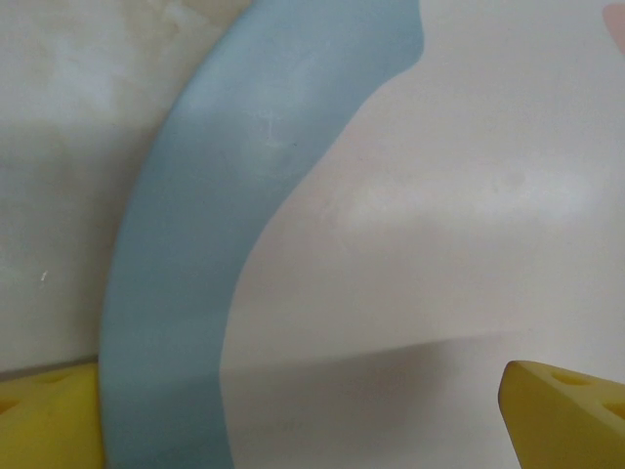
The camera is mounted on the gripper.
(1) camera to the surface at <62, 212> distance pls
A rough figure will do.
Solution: 0.08m.
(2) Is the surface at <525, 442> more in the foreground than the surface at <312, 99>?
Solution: Yes.
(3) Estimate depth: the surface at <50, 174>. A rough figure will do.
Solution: 0.08m.
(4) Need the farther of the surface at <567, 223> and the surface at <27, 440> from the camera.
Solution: The surface at <567, 223>.
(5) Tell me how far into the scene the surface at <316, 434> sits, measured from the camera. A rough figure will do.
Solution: 0.12m.
